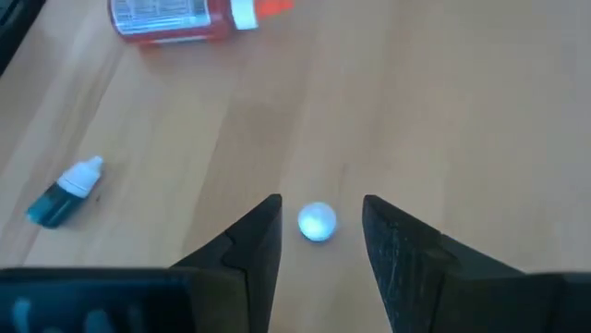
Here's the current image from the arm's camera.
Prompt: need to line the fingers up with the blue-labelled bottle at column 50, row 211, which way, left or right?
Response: Left

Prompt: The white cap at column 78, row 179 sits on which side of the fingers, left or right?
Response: Left

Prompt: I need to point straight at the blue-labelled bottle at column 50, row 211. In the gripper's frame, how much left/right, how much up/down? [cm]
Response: Left: 15.2 centimeters, down: 2.9 centimeters

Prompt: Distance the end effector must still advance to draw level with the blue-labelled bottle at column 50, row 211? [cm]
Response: 5.6 centimeters

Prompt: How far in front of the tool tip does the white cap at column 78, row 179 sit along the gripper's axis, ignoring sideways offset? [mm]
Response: 69 millimeters

